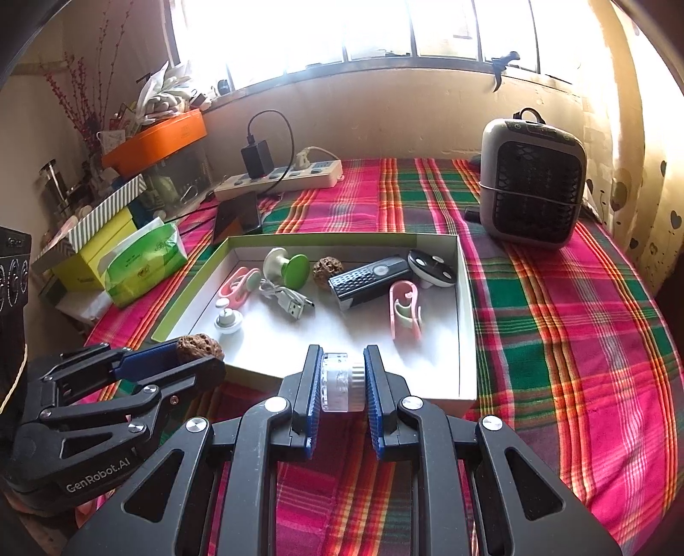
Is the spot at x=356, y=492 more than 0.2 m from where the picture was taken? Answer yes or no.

No

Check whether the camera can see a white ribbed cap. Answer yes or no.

Yes

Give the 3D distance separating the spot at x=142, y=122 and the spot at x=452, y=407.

Roughly 0.644 m

